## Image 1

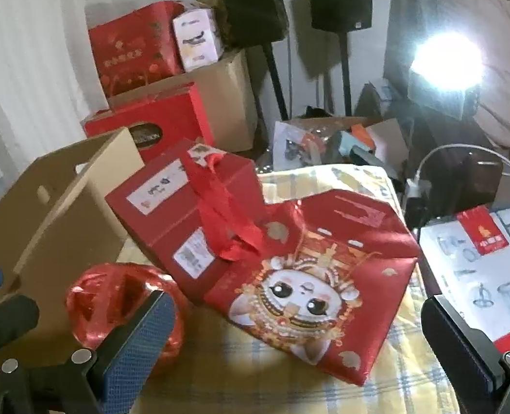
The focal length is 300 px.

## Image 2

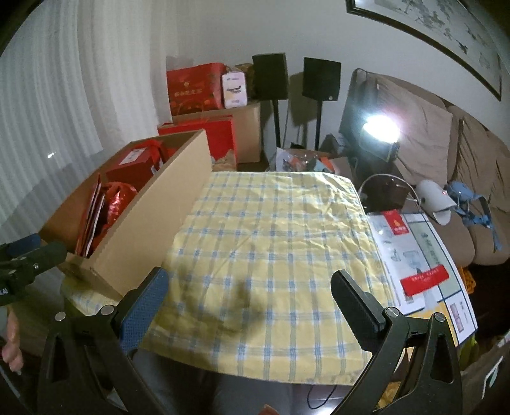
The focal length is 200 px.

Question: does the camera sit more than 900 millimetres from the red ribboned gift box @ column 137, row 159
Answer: No.

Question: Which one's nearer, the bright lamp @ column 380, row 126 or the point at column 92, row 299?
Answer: point at column 92, row 299

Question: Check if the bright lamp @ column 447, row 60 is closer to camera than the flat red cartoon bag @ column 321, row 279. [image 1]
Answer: No.

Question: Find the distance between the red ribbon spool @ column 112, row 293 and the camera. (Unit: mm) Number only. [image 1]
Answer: 206

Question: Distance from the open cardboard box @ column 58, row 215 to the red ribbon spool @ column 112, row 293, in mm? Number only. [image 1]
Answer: 128

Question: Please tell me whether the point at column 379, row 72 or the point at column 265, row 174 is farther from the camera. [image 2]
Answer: point at column 379, row 72

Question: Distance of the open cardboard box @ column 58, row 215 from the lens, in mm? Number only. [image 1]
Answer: 267

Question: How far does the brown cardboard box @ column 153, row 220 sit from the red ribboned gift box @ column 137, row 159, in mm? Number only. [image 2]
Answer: 193

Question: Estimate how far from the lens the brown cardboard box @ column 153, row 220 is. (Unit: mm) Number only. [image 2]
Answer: 261

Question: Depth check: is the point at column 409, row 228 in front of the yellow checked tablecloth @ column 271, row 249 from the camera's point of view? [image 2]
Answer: No.

